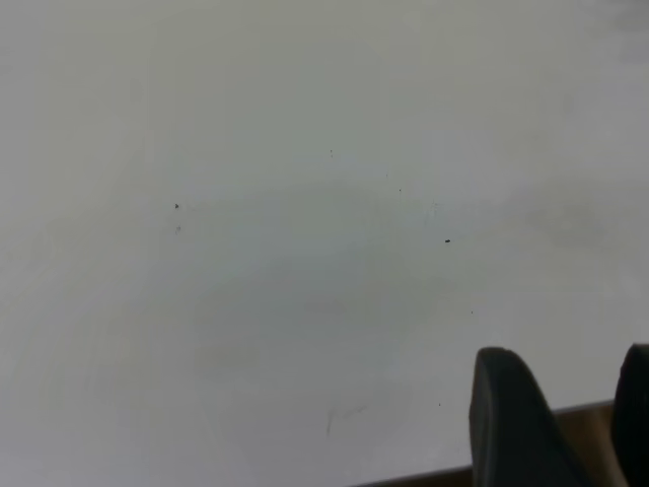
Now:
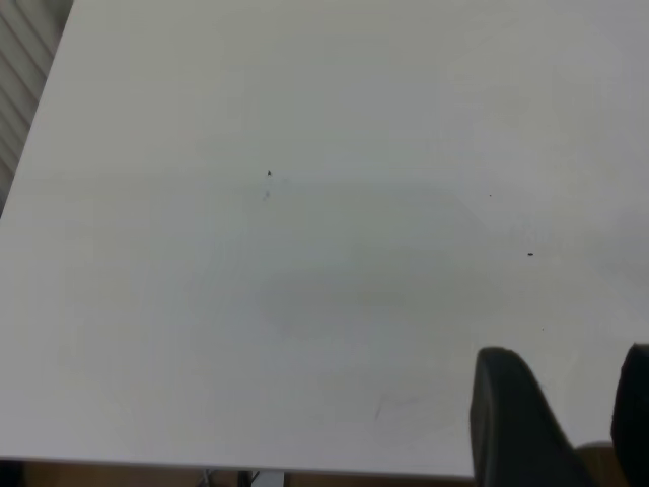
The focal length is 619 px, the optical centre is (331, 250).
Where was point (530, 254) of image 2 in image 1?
[448, 241]
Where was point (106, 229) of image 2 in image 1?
[14, 297]
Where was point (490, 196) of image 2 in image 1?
[400, 191]
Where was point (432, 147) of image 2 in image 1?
[336, 153]
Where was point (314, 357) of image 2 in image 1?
[256, 386]
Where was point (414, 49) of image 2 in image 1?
[300, 58]
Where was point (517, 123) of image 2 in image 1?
[413, 115]
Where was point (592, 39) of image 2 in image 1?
[469, 22]
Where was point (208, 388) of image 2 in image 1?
[151, 441]
